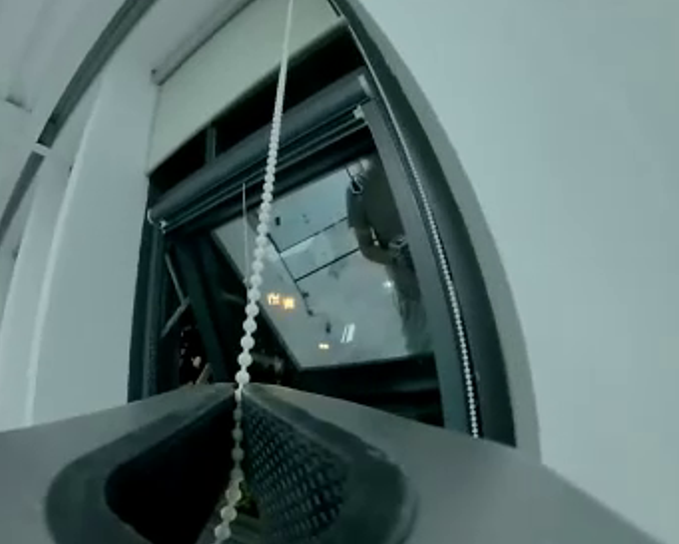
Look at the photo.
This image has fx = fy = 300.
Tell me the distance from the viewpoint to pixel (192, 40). Approximately 883 mm
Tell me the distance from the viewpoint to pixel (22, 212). Approximately 1602 mm
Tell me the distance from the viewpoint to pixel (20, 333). Approximately 922 mm
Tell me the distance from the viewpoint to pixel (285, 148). Approximately 643 mm
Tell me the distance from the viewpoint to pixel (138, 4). Approximately 799 mm
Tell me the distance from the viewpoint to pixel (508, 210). Approximately 168 mm
